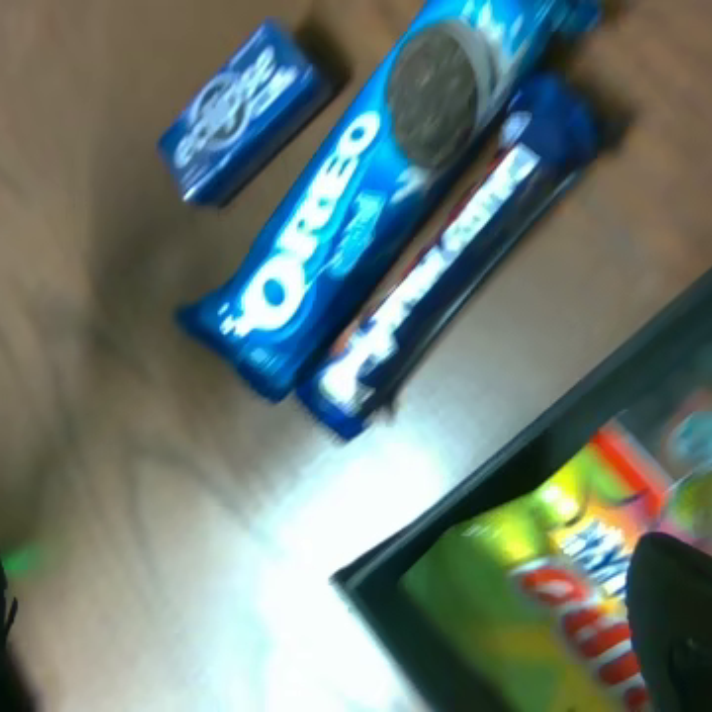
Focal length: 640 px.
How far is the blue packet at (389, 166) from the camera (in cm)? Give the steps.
Physical size ≈ 4.4 cm
Opposite edges: (339, 125), (435, 204)
Size in pixels = √((435 - 339)² + (204 - 125)²) = 124 px
Depth = focal length · physical size / size in pixels = 640 · 4.4 / 124 = 22.7 cm
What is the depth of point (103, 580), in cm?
33.8
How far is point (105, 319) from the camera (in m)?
0.34
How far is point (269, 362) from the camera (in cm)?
24.9
